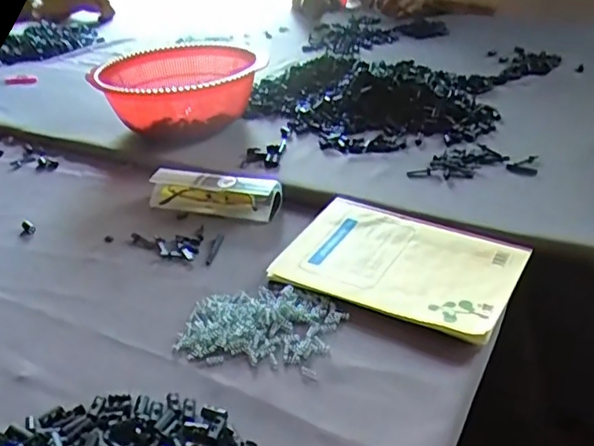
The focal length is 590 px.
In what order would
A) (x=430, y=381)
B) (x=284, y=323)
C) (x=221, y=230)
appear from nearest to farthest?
(x=430, y=381)
(x=284, y=323)
(x=221, y=230)

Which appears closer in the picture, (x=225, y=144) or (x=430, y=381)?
(x=430, y=381)

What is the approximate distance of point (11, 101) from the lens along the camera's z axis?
1.069m

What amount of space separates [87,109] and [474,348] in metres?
0.778

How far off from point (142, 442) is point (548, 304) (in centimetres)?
39.6

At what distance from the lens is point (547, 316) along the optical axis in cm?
58.5

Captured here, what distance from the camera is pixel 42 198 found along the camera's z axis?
765 mm

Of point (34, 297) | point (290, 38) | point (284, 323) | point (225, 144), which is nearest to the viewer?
point (284, 323)

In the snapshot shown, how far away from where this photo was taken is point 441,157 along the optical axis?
0.722 meters

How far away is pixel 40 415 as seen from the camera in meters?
0.441

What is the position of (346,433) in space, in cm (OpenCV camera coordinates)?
(3.4, 14.5, 41.0)

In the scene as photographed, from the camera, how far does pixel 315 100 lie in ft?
3.005

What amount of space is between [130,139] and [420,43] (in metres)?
0.693

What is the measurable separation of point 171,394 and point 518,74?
0.775 meters

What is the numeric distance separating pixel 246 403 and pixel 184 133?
0.462 meters

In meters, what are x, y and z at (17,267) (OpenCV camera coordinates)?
(-0.293, 0.047, 0.624)

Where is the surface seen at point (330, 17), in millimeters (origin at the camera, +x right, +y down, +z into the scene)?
(78, -480, 1388)

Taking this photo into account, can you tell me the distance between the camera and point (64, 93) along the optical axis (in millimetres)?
1089

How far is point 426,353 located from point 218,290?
203mm

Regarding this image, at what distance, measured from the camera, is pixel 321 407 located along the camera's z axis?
1.408 ft

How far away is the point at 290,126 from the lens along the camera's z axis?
2.794 ft

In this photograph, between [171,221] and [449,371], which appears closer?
[449,371]
